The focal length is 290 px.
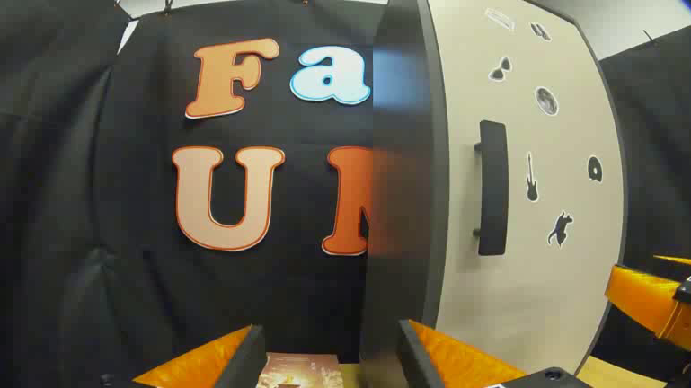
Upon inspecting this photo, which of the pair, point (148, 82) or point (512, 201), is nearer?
point (512, 201)

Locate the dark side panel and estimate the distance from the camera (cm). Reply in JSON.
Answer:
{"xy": [398, 185], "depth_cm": 42.5}

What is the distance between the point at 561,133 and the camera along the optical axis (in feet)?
0.998

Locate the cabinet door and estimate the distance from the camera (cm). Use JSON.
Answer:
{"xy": [527, 275], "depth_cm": 28.5}

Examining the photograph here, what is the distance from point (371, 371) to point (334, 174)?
526 millimetres

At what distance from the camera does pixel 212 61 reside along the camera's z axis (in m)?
0.738

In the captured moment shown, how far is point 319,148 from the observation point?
73.6 cm

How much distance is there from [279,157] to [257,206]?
153mm

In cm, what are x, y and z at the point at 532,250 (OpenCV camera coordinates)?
(22.5, 7.4, 28.7)

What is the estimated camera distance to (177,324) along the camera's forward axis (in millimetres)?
682

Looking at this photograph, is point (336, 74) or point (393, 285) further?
point (336, 74)

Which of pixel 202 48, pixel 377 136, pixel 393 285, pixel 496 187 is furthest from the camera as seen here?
pixel 202 48

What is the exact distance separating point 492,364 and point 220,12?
1179 mm

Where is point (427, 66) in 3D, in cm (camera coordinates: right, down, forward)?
(9.9, -17.1, 30.2)

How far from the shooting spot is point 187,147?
27.70 inches

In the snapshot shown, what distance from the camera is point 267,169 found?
2.341 feet

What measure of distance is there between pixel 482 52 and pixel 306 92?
557mm

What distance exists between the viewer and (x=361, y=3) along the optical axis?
2.743 feet

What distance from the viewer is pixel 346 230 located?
708 mm
